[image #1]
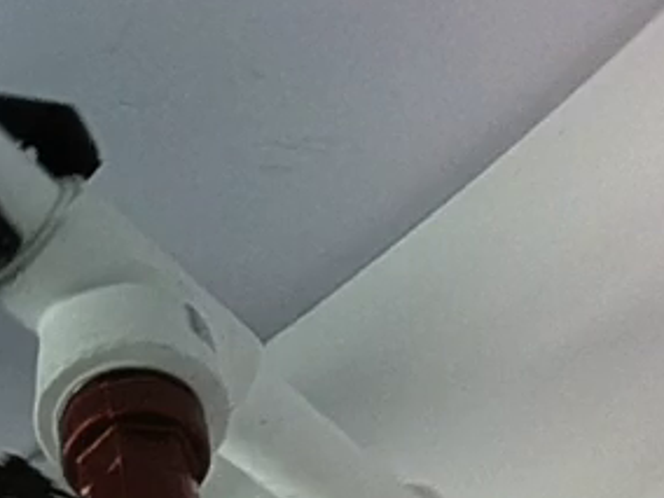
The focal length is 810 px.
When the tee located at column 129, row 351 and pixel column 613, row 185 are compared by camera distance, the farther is pixel column 613, row 185.
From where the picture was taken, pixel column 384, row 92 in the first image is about 63 centimeters away.
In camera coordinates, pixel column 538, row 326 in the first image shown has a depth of 51 centimeters.
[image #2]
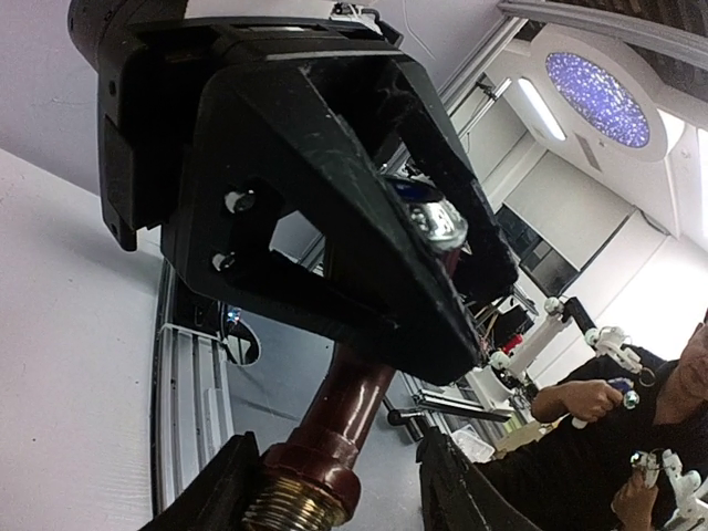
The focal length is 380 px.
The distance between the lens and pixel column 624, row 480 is 58 centimeters.
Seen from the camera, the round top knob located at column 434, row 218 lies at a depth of 9 centimeters.
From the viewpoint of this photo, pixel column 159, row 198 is 8 centimeters away.
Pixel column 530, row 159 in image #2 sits 582 centimeters from the camera.
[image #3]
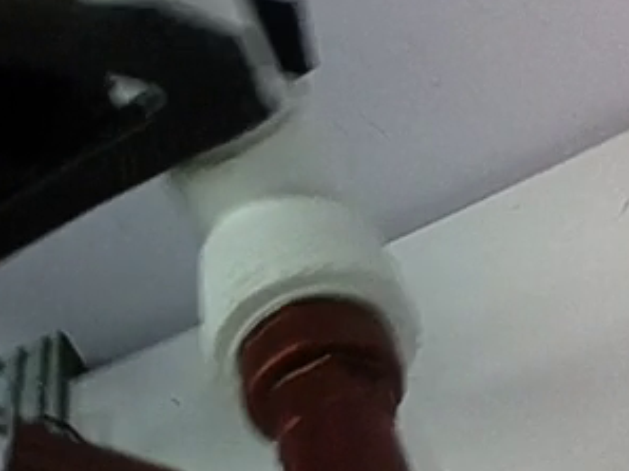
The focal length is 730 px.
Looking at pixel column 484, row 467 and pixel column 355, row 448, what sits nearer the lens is pixel column 355, row 448.
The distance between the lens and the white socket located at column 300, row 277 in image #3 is 12 centimeters.
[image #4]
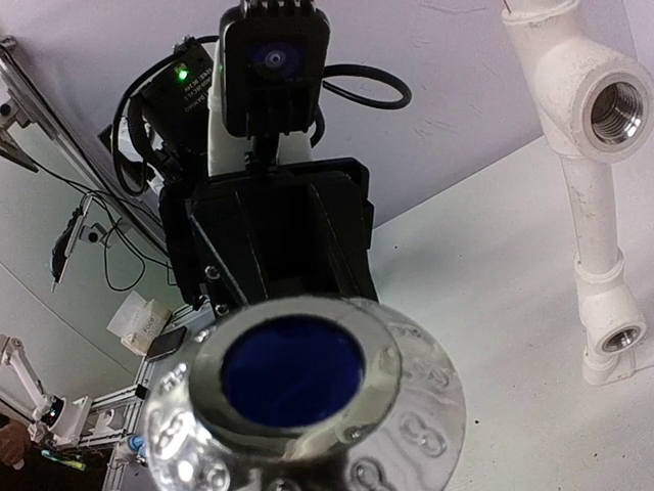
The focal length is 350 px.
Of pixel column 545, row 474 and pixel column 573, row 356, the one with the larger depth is pixel column 573, row 356.
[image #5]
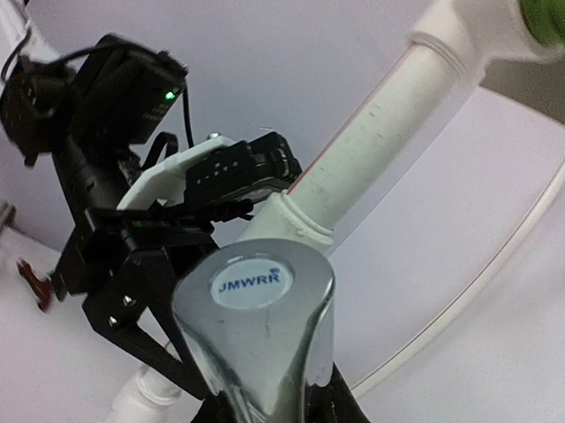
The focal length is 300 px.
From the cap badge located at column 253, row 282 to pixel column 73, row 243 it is 10 centimeters.
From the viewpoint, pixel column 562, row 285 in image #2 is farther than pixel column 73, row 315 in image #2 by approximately 456 centimeters.
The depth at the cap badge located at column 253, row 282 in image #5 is 9 centimeters.
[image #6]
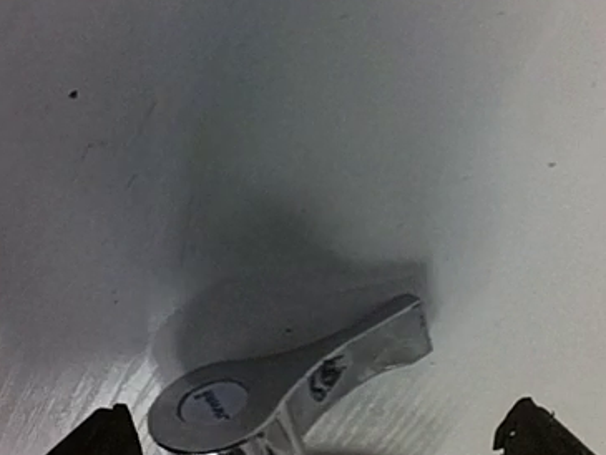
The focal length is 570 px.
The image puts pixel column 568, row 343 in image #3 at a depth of 48 centimeters.
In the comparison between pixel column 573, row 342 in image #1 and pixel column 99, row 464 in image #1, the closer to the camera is pixel column 99, row 464 in image #1.
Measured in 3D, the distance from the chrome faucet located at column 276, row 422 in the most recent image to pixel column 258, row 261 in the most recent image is 4 centimeters.
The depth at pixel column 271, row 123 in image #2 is 6 centimeters.
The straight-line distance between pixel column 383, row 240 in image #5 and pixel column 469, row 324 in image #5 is 31 centimeters.
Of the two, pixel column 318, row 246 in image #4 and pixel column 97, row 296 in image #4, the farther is pixel column 97, row 296 in image #4.
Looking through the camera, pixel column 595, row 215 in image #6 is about 14 centimeters away.
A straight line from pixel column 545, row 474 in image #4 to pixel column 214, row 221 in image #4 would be 33 centimeters long.
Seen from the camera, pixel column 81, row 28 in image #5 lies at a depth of 37 centimeters.
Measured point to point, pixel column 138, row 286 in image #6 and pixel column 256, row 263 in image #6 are 3 centimeters apart.
